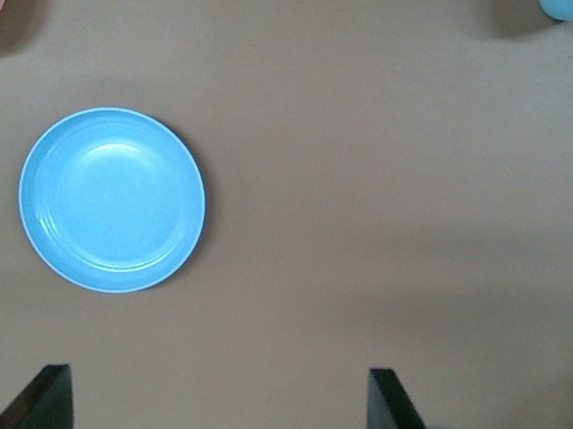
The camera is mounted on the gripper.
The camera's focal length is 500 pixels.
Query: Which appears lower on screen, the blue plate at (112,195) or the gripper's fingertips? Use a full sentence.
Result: In the picture, the gripper's fingertips appear lower than the blue plate at (112,195).
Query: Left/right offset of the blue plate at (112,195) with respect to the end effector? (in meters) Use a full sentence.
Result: The horizontal offset in the image from the tool tip to the blue plate at (112,195) is 0.144 meters to the left.
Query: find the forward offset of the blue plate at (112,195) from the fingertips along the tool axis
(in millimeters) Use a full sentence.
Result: Measured along the approach axis, the fingertips are short of the blue plate at (112,195) by 390 millimeters.
